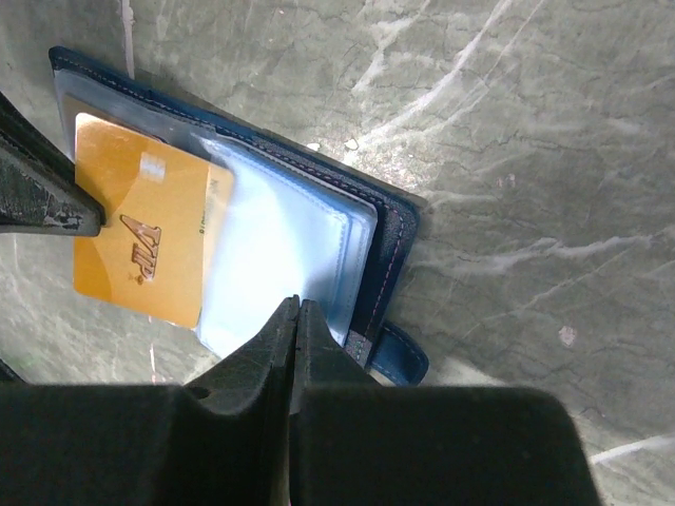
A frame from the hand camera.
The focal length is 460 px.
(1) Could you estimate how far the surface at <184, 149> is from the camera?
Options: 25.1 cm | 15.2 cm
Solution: 15.2 cm
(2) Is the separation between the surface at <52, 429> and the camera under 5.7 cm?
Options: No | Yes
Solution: Yes
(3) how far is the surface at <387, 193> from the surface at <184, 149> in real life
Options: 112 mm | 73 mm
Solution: 73 mm
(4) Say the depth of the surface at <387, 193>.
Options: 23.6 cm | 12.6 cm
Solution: 12.6 cm
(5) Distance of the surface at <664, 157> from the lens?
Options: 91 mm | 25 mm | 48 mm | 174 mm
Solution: 91 mm
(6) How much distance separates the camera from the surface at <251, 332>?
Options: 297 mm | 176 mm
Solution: 176 mm
